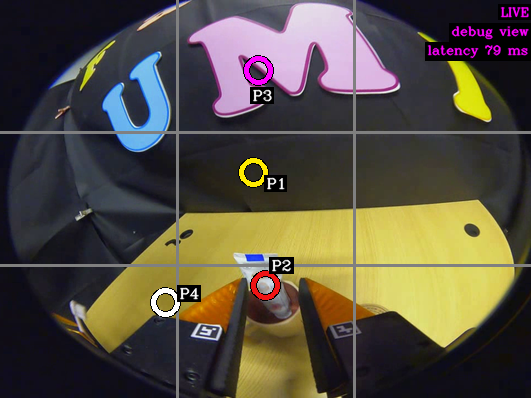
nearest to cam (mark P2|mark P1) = Mark P2
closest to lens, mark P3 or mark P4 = Mark P3
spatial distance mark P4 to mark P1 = 42.5 centimetres
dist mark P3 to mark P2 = 37.3 centimetres
